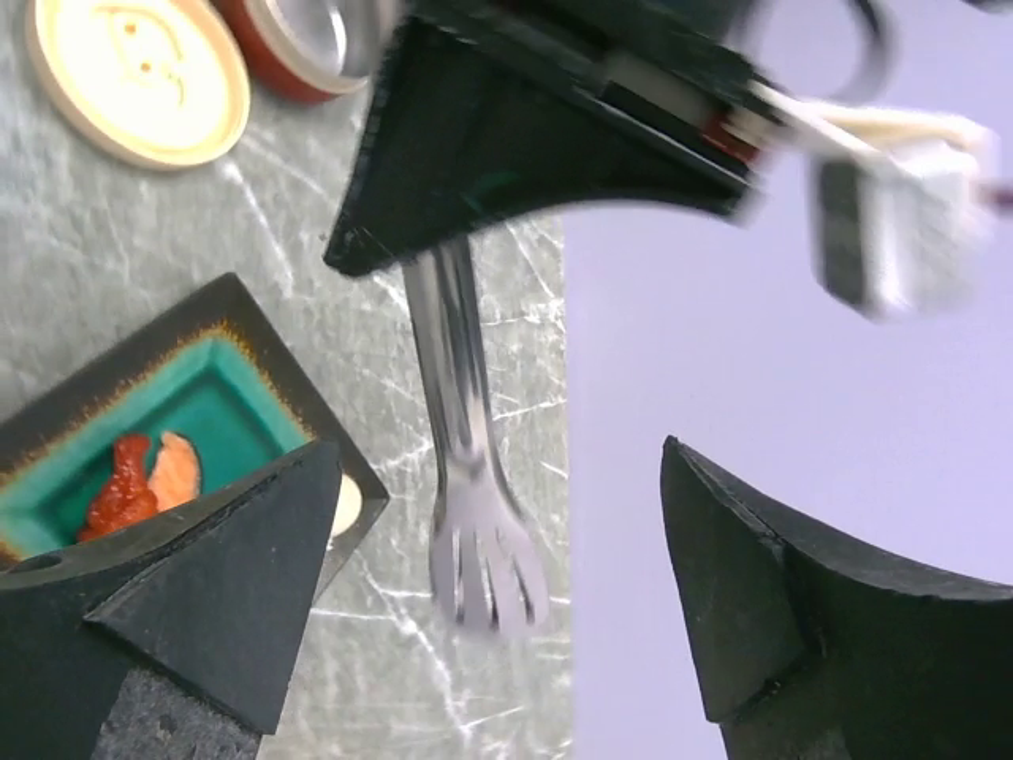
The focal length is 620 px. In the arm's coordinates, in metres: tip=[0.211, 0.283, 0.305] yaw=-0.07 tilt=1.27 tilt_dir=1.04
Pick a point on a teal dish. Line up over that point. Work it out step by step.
Teal dish: at (209, 376)
Spot straight below the gripper: (61, 462)
Gap right in the picture ≈ 0.075 m
Gap up in the picture ≈ 0.055 m
Picture right, in the arm's axes = (cos(yaw), sin(yaw)) = (cos(-0.07), sin(-0.07)) = (0.998, -0.070)
Picture up, in the arm's axes = (-sin(yaw), cos(yaw)) = (0.070, 0.998)
Move = gap right · picture right + gap up · picture up = 0.075 · (0.998, -0.070) + 0.055 · (0.070, 0.998) = (0.079, 0.050) m
New position = tip + move = (0.211, 0.283) + (0.079, 0.050) = (0.290, 0.333) m
Length of the move = √(0.079² + 0.050²) = 0.093 m
Lined up already (within 0.02 m)? 0.093 ≥ 0.02, so no
